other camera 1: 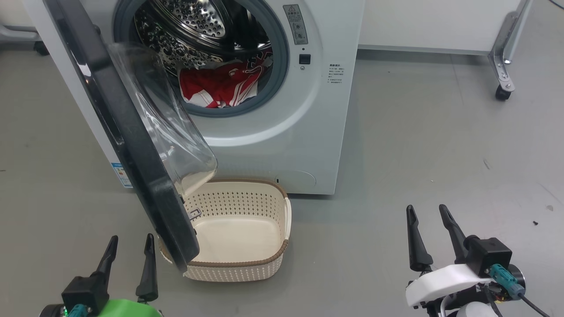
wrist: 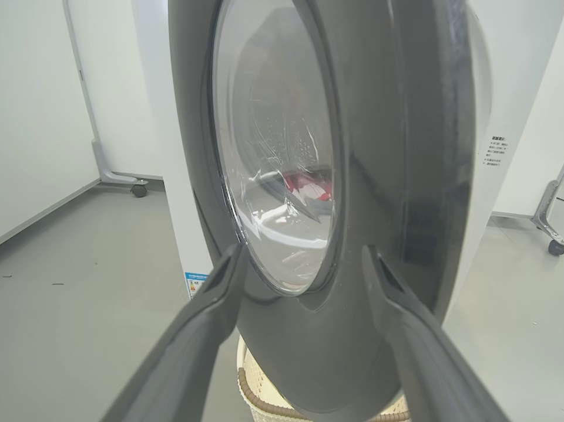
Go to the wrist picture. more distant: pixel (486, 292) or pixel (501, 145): Pixel (486, 292)
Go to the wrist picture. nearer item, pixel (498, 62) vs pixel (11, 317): Pixel (498, 62)
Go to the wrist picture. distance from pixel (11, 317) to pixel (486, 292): 121.3 centimeters
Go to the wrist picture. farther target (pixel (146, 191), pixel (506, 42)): Pixel (146, 191)
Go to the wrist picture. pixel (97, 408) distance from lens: 49.7 centimeters
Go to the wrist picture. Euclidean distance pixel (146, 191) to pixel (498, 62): 128.4 centimeters
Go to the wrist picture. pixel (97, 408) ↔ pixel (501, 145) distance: 79.0 centimeters
